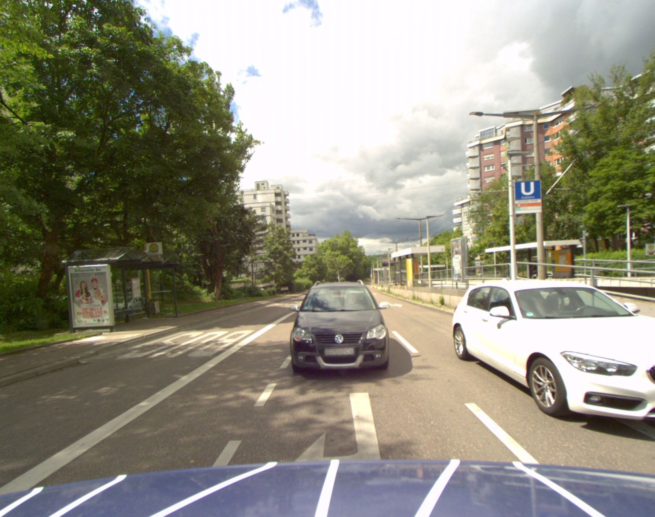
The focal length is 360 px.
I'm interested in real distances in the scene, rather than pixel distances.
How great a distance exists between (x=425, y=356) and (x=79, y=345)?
938 cm

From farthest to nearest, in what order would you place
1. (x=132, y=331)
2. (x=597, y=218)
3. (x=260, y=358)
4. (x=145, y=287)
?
(x=597, y=218) > (x=145, y=287) > (x=132, y=331) > (x=260, y=358)

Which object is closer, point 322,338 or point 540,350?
point 540,350

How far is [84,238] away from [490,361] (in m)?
18.3

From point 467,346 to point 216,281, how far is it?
33673 mm

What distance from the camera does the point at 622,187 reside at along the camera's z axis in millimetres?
38033

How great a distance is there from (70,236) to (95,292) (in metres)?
7.37

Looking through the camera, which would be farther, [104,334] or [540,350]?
[104,334]

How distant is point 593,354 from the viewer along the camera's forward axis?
337 cm

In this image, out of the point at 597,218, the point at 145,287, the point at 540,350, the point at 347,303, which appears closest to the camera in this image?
the point at 540,350

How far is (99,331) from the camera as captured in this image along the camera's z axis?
1152 centimetres

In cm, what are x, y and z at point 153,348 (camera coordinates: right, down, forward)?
(-474, 250, 966)

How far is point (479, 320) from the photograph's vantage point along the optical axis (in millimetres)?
5569

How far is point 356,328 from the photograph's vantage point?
5706 millimetres

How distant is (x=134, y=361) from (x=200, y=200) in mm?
11716

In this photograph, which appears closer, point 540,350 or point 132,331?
point 540,350

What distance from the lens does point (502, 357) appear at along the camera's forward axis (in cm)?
449

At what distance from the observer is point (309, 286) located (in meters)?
66.5

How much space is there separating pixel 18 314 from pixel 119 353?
8.94 m

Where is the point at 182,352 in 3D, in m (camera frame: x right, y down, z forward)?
(-3.58, 2.36, 8.73)

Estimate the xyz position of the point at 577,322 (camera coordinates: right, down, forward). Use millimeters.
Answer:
(3394, 879, 4687)

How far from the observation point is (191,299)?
28.1 metres

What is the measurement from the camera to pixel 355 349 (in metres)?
5.27
